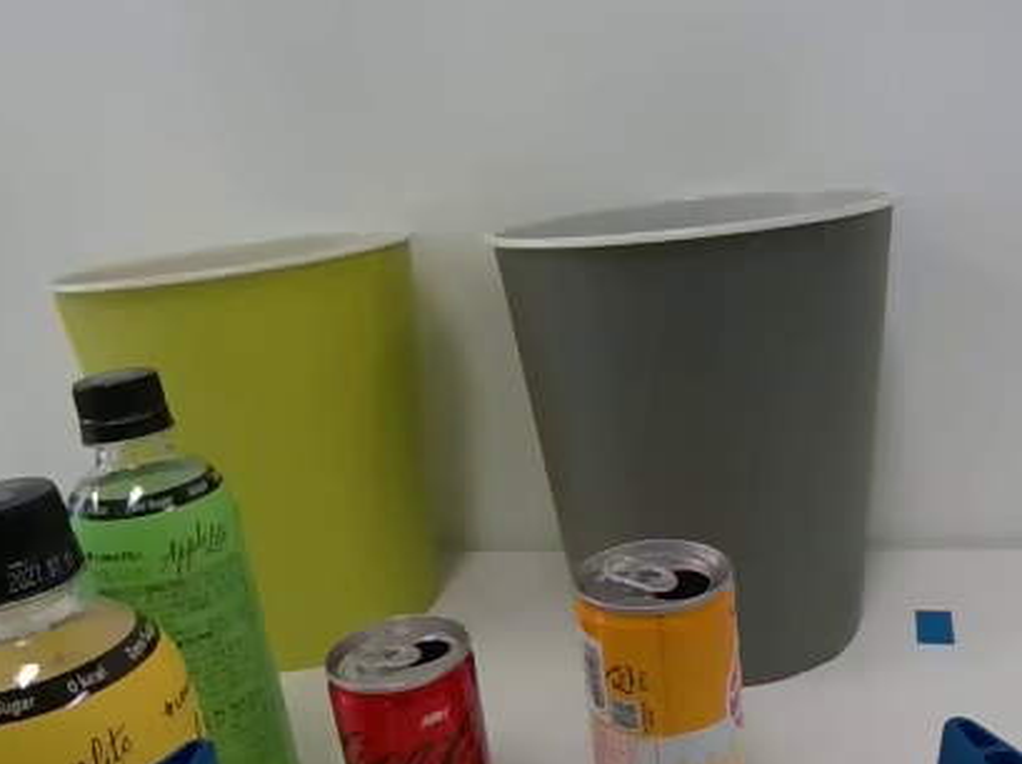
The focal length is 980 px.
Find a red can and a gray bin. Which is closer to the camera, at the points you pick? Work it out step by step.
Red can: pixel (408, 712), depth ≈ 32.6 cm
Gray bin: pixel (735, 375), depth ≈ 43.2 cm
Depths: 32.6 < 43.2
Answer: red can
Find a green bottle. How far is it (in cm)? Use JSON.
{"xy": [158, 530], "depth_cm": 35.0}
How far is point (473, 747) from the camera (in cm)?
34.5
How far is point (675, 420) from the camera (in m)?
0.443
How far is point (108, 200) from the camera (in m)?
0.664
